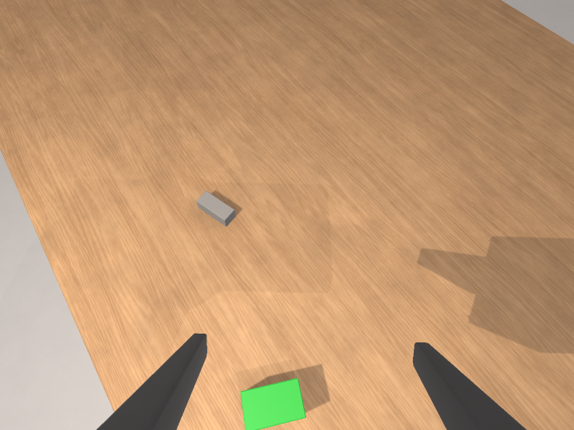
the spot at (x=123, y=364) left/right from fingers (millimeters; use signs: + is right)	-231
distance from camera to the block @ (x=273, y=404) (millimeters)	371
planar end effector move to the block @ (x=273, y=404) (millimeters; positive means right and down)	-31, +179
